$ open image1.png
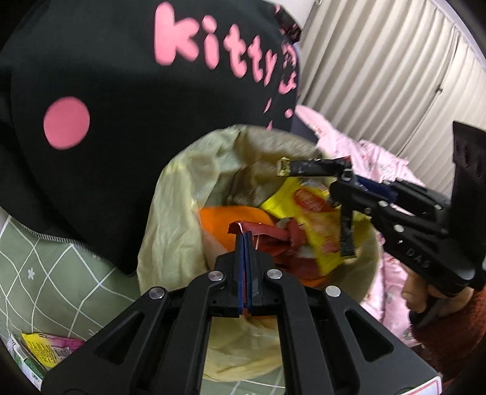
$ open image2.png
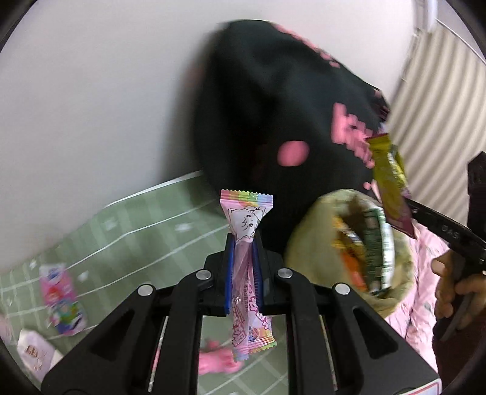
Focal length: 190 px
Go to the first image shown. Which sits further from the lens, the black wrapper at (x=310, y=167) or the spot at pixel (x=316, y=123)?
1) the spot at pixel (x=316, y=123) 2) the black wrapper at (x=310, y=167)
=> 1) the spot at pixel (x=316, y=123)
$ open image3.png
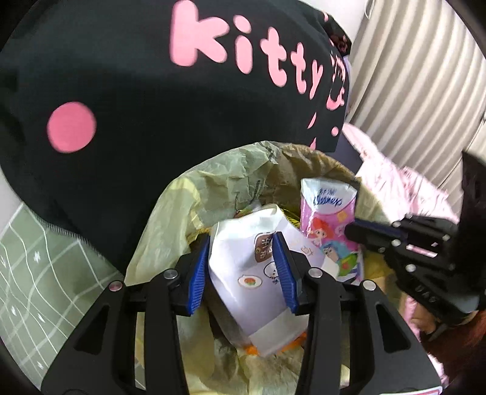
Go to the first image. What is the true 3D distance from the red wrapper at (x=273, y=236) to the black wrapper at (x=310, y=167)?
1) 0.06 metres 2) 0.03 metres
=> 1) 0.06 metres
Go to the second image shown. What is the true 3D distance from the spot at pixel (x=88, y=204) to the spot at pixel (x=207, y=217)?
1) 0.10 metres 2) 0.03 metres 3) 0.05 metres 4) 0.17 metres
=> 4) 0.17 metres
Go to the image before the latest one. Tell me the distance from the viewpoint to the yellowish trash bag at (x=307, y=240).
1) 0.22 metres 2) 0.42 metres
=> 1) 0.22 metres
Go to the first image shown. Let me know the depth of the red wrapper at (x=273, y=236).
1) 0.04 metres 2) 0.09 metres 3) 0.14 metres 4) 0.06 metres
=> 3) 0.14 metres
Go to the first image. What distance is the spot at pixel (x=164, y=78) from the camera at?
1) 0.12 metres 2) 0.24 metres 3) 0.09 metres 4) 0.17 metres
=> 1) 0.12 metres
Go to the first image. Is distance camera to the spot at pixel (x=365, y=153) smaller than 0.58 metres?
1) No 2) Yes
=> 1) No
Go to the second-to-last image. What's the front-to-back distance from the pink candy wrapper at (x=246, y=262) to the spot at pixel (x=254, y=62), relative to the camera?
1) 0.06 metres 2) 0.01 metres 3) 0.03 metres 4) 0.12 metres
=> 1) 0.06 metres
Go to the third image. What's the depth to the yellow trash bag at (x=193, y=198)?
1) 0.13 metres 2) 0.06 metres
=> 1) 0.13 metres
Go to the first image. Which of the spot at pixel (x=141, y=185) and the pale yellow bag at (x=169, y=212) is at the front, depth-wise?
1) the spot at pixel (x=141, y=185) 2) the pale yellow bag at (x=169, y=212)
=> 2) the pale yellow bag at (x=169, y=212)
